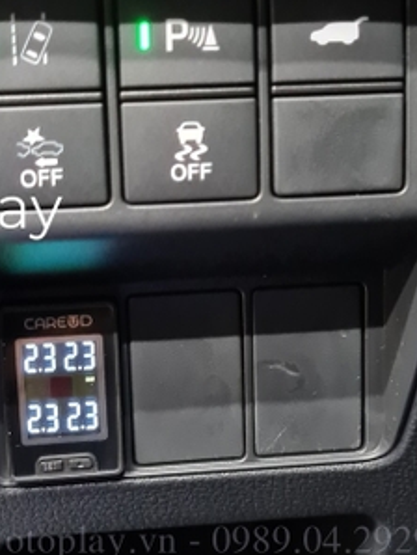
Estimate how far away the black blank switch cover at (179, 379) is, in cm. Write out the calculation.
Edge pixels: (182, 294), (189, 462)
Actual span ≈ 3.7 cm
Span in the image = √((189 - 182)² + (462 - 294)²) = 168 px
Focal length ≈ 670 px
Distance = focal length · actual span / span in the image = 670 · 3.7 / 168 = 14.8 cm
